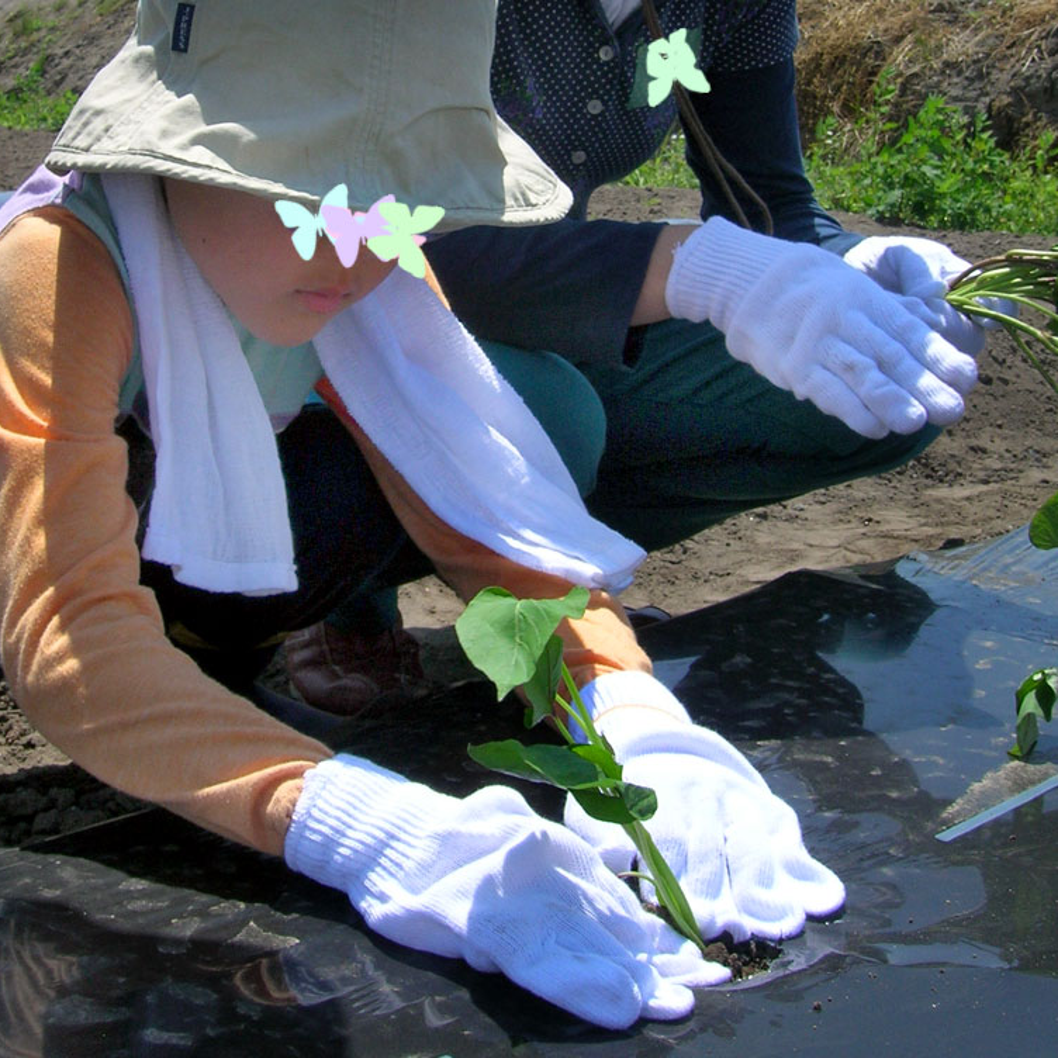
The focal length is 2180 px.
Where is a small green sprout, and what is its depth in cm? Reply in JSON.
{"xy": [570, 764], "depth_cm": 105.1}
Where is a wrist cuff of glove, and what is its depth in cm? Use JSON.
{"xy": [356, 820], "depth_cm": 111.4}
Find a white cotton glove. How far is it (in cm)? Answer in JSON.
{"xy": [491, 894], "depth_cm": 107.0}
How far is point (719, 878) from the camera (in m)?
1.129
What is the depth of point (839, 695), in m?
1.390
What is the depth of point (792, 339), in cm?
131.4
